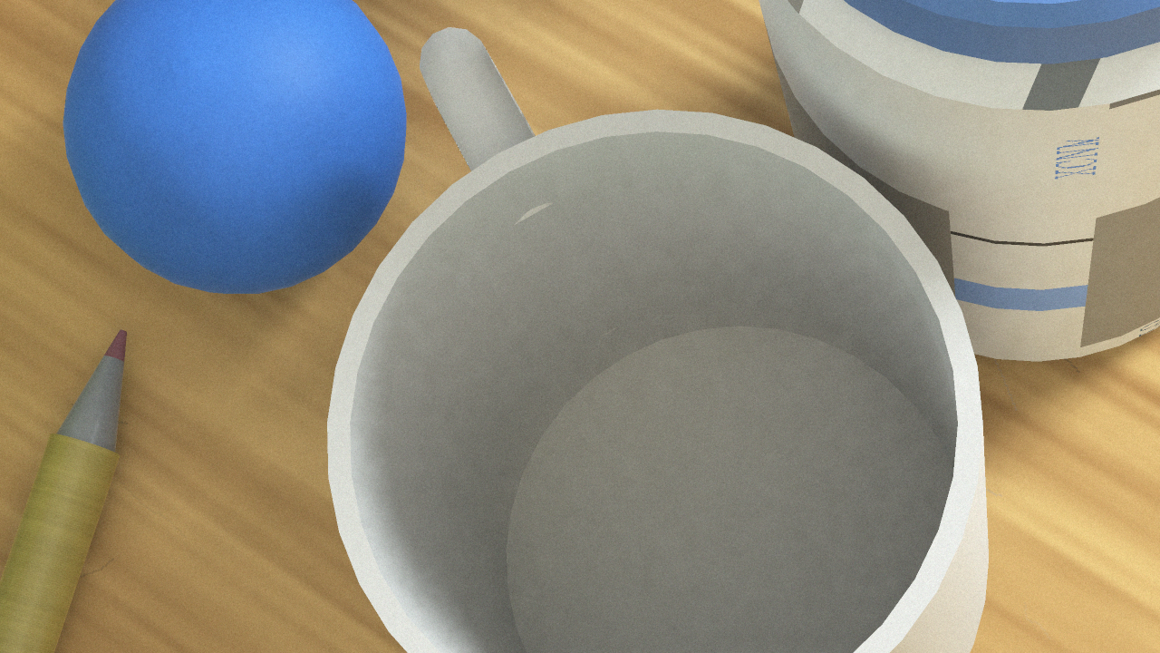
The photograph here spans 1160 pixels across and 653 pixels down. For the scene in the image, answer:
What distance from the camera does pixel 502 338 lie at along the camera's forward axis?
35.9 cm

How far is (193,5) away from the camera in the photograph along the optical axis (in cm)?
38.1

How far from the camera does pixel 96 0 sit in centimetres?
44.5

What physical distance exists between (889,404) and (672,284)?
46mm

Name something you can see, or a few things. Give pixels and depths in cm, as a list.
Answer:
- mug (657, 398): 40.4 cm

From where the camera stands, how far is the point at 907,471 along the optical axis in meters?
0.394

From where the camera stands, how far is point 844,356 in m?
0.400

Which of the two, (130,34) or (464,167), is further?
(464,167)

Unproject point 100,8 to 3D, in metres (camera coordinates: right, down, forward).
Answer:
(-0.089, -0.059, 0.445)

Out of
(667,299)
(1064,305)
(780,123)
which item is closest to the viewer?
(1064,305)

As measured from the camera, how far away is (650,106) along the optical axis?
0.422 m

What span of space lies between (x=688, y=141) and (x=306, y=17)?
0.314ft

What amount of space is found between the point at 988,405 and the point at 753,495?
0.137 feet

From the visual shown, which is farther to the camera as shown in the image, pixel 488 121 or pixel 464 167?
pixel 464 167

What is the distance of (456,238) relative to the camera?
31.8cm

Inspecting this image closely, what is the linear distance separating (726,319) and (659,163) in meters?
0.083

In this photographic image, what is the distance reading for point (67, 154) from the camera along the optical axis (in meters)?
0.395

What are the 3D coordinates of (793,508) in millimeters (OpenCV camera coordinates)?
(35, 30, 396)
